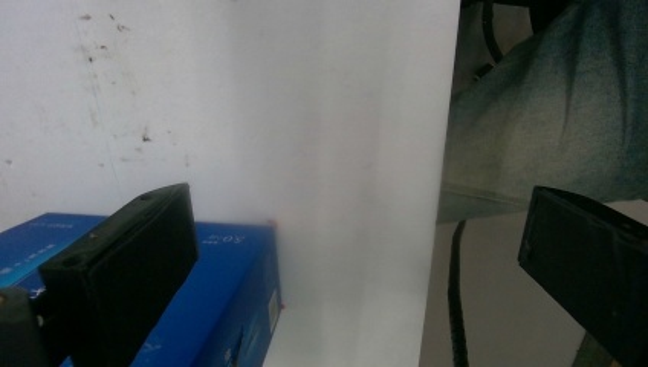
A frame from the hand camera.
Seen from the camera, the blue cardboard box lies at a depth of 8 in.
